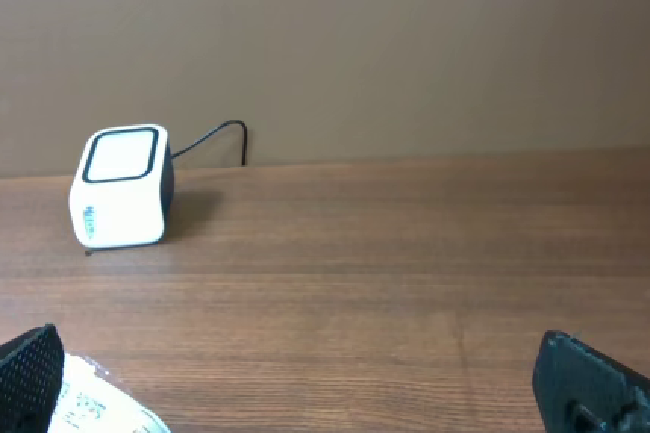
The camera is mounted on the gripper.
[request] The white barcode scanner: still ahead of the fingertips after they advance 46 centimetres in the direction they face? Format: JSON
[reply] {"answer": false}
[request] Lateral offset direction of the white barcode scanner relative to the TCP: left or right? Format: JSON
[reply] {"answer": "left"}
